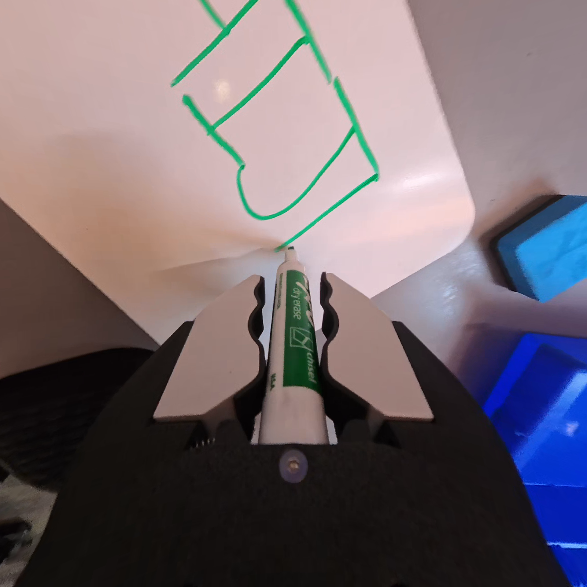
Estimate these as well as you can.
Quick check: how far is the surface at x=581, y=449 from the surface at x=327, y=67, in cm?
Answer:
41.1 centimeters
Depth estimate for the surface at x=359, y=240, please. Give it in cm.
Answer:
16.1 centimeters
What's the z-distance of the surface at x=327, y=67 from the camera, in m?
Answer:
0.124 meters
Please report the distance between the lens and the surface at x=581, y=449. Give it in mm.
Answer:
253 millimeters
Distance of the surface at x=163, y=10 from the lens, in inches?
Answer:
4.5 inches
